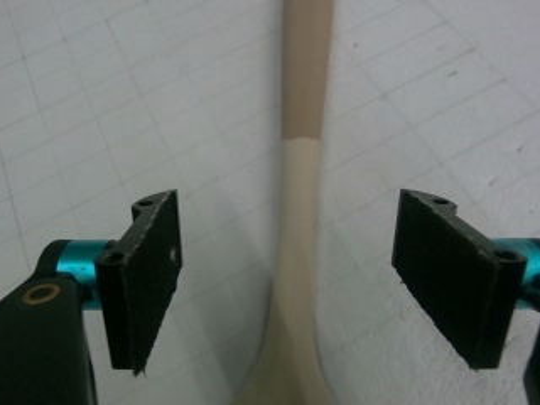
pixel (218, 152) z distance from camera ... 16 cm
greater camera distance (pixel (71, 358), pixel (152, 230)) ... pixel (152, 230)
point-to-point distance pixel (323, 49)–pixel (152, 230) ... 13 cm
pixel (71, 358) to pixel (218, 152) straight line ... 12 cm
